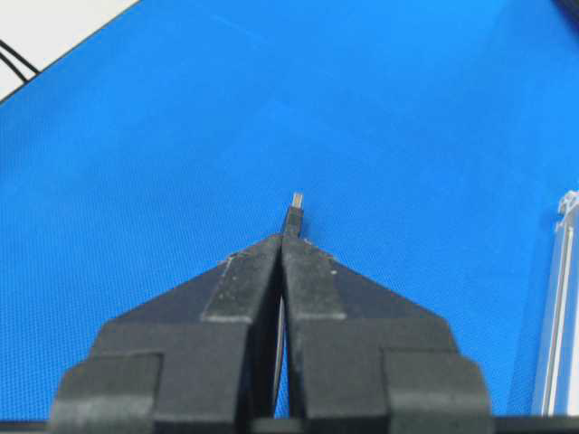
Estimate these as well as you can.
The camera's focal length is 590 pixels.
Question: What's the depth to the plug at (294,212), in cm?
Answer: 27.9cm

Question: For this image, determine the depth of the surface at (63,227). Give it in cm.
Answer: 25.5cm

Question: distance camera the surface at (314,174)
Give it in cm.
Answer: 30.9cm

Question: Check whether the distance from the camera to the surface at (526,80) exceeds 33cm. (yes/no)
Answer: yes

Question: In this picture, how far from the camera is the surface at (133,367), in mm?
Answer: 80mm

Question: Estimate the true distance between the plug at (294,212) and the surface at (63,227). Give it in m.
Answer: 0.103m

